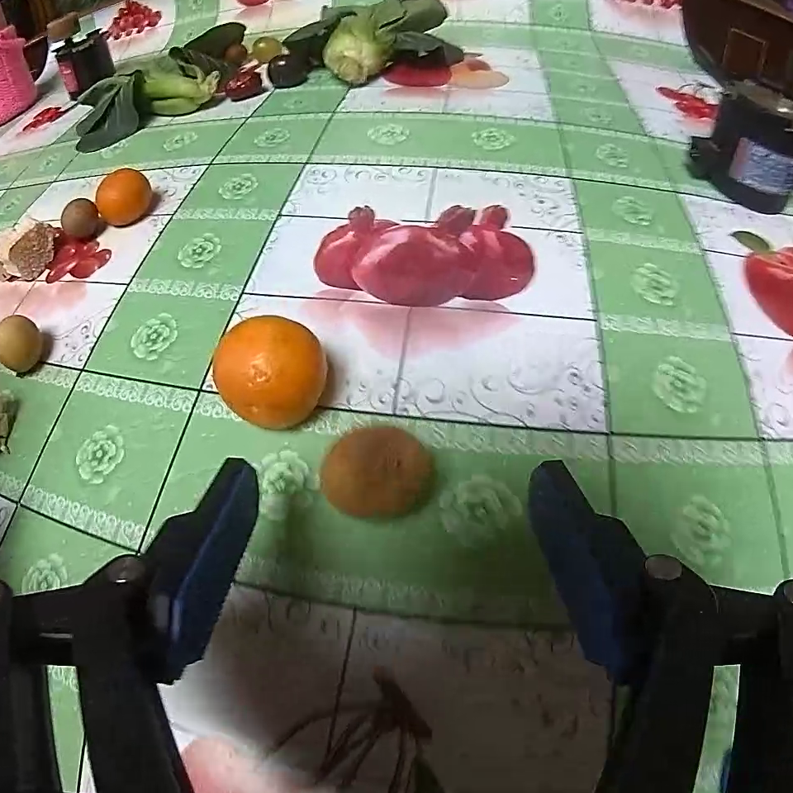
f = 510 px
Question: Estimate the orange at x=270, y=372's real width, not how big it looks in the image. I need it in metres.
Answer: 0.034 metres

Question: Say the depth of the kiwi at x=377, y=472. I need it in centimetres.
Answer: 13.0 centimetres

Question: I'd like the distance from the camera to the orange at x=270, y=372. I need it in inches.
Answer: 5.4 inches

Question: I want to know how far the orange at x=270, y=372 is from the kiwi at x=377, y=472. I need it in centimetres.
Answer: 4.0 centimetres

